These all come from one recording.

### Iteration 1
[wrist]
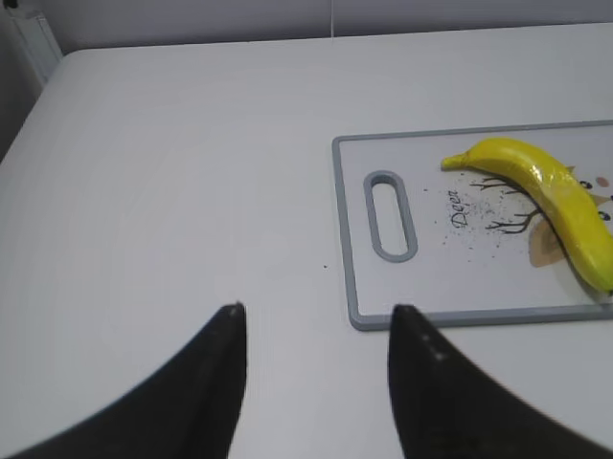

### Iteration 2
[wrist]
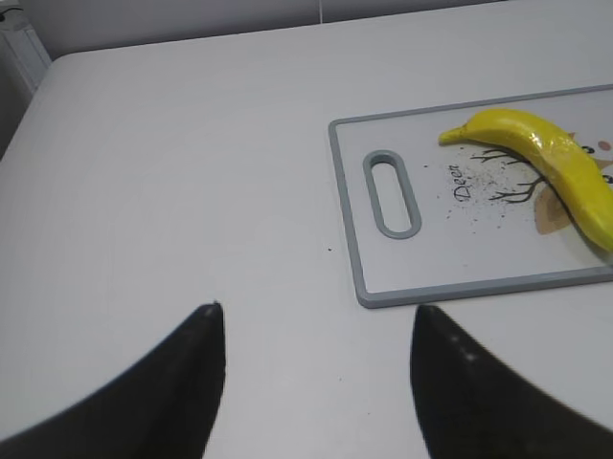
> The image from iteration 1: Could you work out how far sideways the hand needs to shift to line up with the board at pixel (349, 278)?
Right 31 millimetres
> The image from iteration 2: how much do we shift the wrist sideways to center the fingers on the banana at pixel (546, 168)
Right 206 millimetres
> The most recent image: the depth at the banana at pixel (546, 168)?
About 421 millimetres
